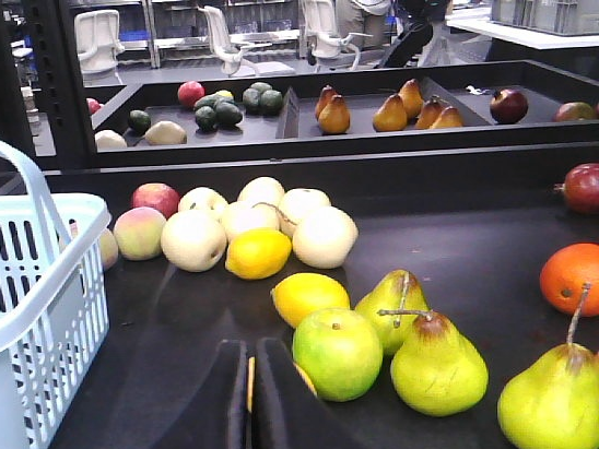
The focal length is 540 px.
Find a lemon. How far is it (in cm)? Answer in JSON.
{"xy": [257, 253], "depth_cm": 66.7}
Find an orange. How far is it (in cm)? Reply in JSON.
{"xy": [571, 267], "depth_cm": 56.4}
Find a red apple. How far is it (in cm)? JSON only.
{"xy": [507, 104], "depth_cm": 120.8}
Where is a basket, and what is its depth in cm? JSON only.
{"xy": [32, 338], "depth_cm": 40.8}
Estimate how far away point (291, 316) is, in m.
0.569
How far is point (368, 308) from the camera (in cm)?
52.5
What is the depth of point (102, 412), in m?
0.498
